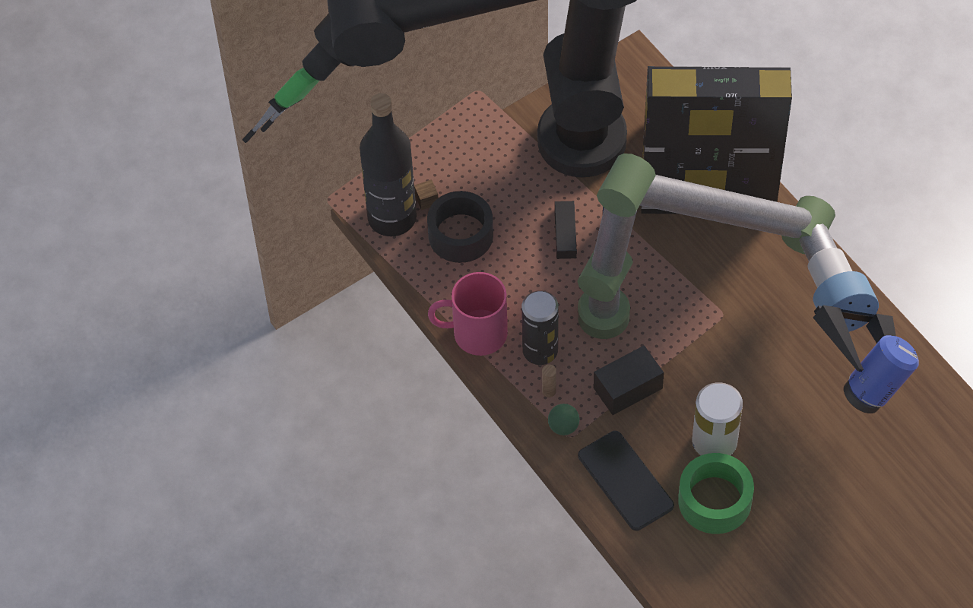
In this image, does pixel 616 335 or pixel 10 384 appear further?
pixel 10 384

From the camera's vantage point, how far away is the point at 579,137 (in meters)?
3.829

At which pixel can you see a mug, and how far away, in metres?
(476, 313), 3.748 metres

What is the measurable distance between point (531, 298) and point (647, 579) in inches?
17.24

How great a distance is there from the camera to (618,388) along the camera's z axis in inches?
142.70

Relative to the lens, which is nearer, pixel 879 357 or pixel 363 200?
pixel 879 357

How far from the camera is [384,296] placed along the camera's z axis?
4621 millimetres

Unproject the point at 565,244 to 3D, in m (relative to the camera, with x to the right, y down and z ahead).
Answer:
(0.121, -0.091, 3.785)

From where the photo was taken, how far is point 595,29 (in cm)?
360.0

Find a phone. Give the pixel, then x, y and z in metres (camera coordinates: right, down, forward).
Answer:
[625,480], at (0.201, 0.255, 3.593)

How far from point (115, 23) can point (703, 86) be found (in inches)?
69.01

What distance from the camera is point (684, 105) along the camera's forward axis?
11.784ft

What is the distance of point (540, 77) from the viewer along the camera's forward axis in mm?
4497

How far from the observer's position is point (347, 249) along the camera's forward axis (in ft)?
14.862

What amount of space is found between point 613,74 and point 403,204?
0.371 m

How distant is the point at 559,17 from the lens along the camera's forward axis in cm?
494.8

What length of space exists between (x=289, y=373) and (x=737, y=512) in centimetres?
125.8

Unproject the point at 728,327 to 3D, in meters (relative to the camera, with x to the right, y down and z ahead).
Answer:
(0.363, 0.036, 3.731)

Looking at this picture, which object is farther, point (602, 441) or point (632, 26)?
point (632, 26)
